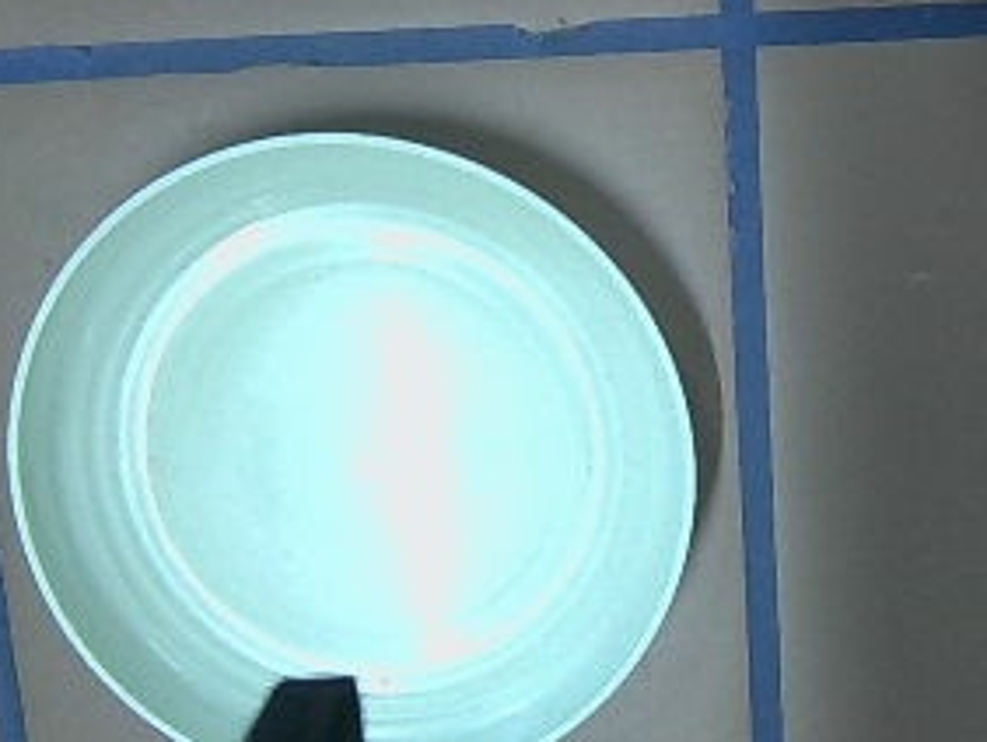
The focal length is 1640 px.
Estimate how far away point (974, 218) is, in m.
0.471
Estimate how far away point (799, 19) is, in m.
0.460
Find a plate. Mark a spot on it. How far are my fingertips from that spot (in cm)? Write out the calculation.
Where the fingertips would meet: at (852, 716), depth ≈ 15.9 cm
Plate: at (351, 421), depth ≈ 48.3 cm
Forward = object depth − fingertip depth = 48.3 − 15.9 = 32.4 cm
Right of the fingertips ≈ -12.4 cm
Down from the fingertips ≈ -0.8 cm
Total distance = √(forward² + right² + down²) = √(32.4² + (-12.4)² + (-0.8)²) = 34.7 cm
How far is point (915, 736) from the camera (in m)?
0.507
